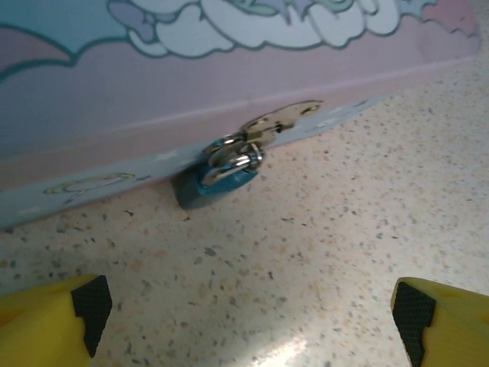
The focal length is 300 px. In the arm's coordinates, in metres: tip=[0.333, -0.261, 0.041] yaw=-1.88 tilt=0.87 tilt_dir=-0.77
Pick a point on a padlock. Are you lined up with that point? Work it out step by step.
Padlock: at (221, 174)
Where the gripper would land if lowered vertically: (216, 287)
Offset right in the image ≈ -0.013 m
Offset up in the image ≈ 0.034 m
Image right, in the arm's axes = (cos(yaw), sin(yaw)) = (cos(-1.88), sin(-1.88)) = (-0.304, -0.953)
Image up, in the arm's axes = (-sin(yaw), cos(yaw)) = (0.953, -0.304)
Move = offset right × image right + offset up × image up = -0.013 × (-0.304, -0.953) + 0.034 × (0.953, -0.304) = (0.036, 0.002) m
Goal = tip + move = (0.333, -0.261) + (0.036, 0.002) = (0.369, -0.259) m
Distance to move = √(0.036² + 0.002²) = 0.036 m
Lined up (within 0.02 m)? 0.036 ≥ 0.02, so no
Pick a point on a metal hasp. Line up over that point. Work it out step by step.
Metal hasp: at (283, 118)
Where the gripper would land if lowered vertically: (216, 287)
Offset right in the image ≈ -0.008 m (as if seen from straight overhead; perspective puts the point's pixel right of the landing spot)
Offset up in the image ≈ 0.042 m
Image right, in the arm's axes = (cos(yaw), sin(yaw)) = (cos(-1.88), sin(-1.88)) = (-0.304, -0.953)
Image up, in the arm's axes = (-sin(yaw), cos(yaw)) = (0.953, -0.304)
Move = offset right × image right + offset up × image up = -0.008 × (-0.304, -0.953) + 0.042 × (0.953, -0.304) = (0.042, -0.005) m
Goal = tip + move = (0.333, -0.261) + (0.042, -0.005) = (0.375, -0.266) m
Distance to move = √(0.042² + (-0.005)²) = 0.042 m
Already lined up (within 0.02 m)? 0.042 ≥ 0.02, so no
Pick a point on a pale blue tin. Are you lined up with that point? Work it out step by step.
Pale blue tin: at (229, 84)
Where the gripper would land if lowered vertically: (216, 287)
Offset right in the image ≈ -0.028 m (as if seen from straight overhead; perspective puts the point's pixel right of the landing spot)
Offset up in the image ≈ 0.037 m
Image right, in the arm's axes = (cos(yaw), sin(yaw)) = (cos(-1.88), sin(-1.88)) = (-0.304, -0.953)
Image up, in the arm's axes = (-sin(yaw), cos(yaw)) = (0.953, -0.304)
Move = offset right × image right + offset up × image up = -0.028 × (-0.304, -0.953) + 0.037 × (0.953, -0.304) = (0.044, 0.015) m
Goal = tip + move = (0.333, -0.261) + (0.044, 0.015) = (0.377, -0.246) m
Distance to move = √(0.044² + 0.015²) = 0.046 m
Lined up (within 0.02 m)? 0.046 ≥ 0.02, so no
